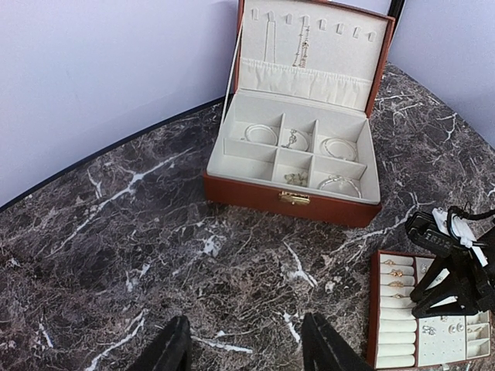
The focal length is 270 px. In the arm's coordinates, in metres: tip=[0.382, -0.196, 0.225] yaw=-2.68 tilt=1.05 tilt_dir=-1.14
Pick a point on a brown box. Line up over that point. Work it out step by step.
Brown box: at (292, 154)
Where the gripper would land: (238, 345)
Offset right in the image ≈ 0.078 m
Offset up in the image ≈ 0.249 m
Image right, in the arm's axes = (cos(yaw), sin(yaw)) = (cos(-2.68), sin(-2.68)) = (-0.895, -0.445)
Image up, in the arm's axes = (-sin(yaw), cos(yaw)) = (0.445, -0.895)
Move = offset right · image right + offset up · image up = 0.078 · (-0.895, -0.445) + 0.249 · (0.445, -0.895) = (0.041, -0.258) m
Target = tip + move = (0.382, -0.196) + (0.041, -0.258) = (0.423, -0.454) m
Distance to move = √(0.041² + (-0.258)²) = 0.261 m
Lined up before the move (within 0.02 m)? 0.261 ≥ 0.02, so no
